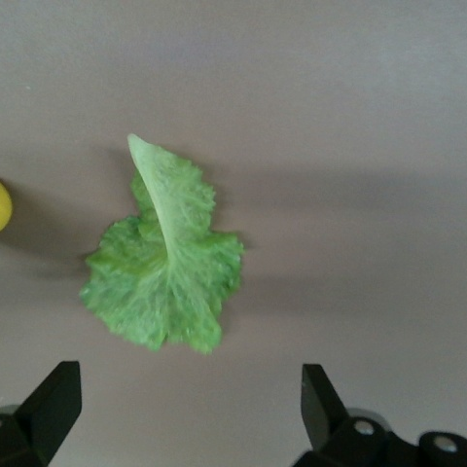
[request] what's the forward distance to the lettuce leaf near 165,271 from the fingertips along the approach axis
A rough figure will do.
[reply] 11 cm along the approach axis.
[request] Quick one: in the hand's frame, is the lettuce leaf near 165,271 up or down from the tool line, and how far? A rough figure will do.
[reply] Move 2 cm up.
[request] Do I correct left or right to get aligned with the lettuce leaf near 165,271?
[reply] Left, I think.
